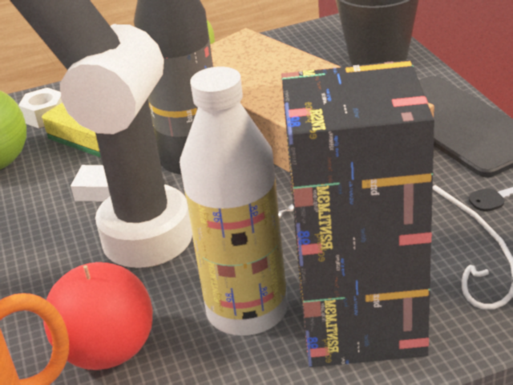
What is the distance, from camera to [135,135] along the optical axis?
630 millimetres

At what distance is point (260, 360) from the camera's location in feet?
1.943

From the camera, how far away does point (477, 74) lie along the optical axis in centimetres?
224.9

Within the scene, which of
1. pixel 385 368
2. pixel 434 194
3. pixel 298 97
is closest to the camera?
pixel 298 97

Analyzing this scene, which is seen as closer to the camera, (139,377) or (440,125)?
(139,377)

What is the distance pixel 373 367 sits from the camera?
0.578 meters

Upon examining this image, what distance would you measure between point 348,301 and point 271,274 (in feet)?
0.214

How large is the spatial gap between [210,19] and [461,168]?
555 millimetres

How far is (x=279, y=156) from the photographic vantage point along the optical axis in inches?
30.28

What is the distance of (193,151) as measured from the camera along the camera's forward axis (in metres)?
0.543

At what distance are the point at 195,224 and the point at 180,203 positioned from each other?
0.390ft

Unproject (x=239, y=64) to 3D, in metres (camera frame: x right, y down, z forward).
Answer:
(-0.016, -0.122, 0.842)

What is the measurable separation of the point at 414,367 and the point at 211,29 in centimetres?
46.2

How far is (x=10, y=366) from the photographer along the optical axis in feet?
1.737

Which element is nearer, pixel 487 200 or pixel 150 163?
pixel 150 163

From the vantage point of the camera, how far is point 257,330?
0.612 meters

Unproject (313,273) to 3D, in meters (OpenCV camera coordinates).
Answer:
(0.034, 0.049, 0.535)
